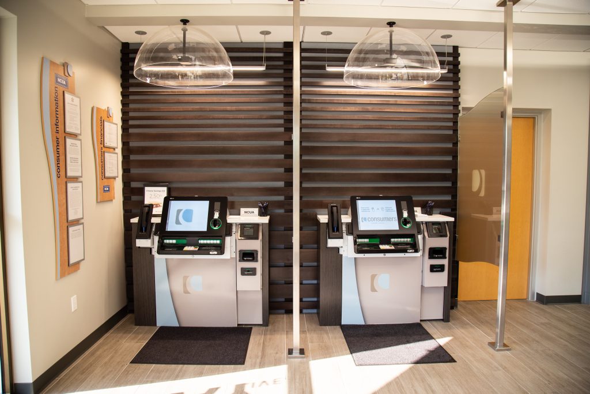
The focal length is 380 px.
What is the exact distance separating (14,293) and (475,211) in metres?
4.52

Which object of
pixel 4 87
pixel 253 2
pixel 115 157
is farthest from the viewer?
pixel 115 157

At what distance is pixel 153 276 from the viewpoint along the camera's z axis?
4078 millimetres

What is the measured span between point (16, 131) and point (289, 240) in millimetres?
2852

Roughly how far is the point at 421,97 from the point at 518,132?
1499 millimetres

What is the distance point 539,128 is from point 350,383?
13.9 ft

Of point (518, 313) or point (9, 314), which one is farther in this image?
point (518, 313)

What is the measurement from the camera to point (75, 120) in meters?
3.43

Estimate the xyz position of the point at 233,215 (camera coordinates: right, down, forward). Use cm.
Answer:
(-75, 22, 457)

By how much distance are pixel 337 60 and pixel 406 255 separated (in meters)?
2.49

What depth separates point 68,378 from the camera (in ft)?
10.1

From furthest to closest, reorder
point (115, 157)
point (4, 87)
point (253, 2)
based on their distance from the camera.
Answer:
1. point (115, 157)
2. point (253, 2)
3. point (4, 87)

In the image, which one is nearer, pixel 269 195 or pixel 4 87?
pixel 4 87

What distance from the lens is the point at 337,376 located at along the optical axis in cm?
310

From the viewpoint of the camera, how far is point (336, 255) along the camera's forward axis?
13.7 feet

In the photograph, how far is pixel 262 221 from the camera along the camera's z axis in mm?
4043

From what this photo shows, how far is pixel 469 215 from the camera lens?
4551 mm

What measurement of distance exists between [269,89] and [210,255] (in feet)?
6.95

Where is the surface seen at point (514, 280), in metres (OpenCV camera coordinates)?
(2.99, 1.14, 5.14)

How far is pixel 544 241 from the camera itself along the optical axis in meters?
4.96

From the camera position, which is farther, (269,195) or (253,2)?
(269,195)

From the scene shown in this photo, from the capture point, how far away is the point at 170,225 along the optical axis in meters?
3.93

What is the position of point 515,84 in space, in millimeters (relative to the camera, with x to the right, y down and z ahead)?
(2865, -1457, 4883)
